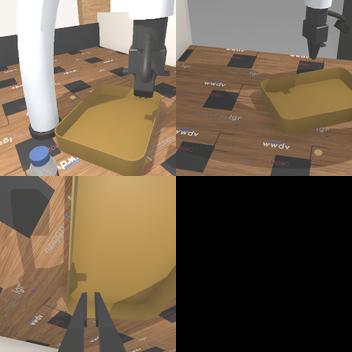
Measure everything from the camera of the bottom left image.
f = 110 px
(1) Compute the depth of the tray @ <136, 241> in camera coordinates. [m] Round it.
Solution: Depth: 0.19 meters.
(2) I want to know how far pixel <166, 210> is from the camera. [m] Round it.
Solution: Approximately 0.16 meters.
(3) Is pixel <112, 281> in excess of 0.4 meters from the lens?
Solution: no
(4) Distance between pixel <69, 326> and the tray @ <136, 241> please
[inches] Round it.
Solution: It's about 7 inches.
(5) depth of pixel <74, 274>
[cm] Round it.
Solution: It's about 24 centimeters away.
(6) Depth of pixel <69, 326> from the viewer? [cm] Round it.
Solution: Maybe 8 centimeters.
